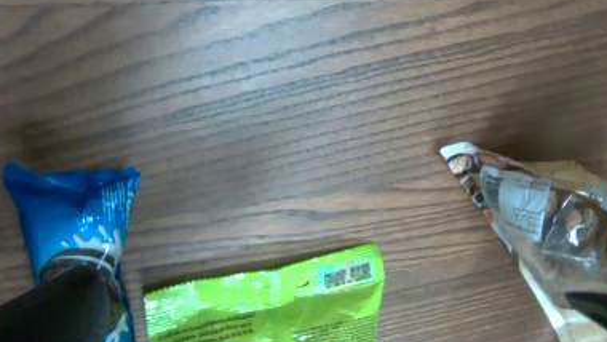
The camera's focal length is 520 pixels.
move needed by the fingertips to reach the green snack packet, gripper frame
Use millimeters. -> left 64, down 176, forward 143
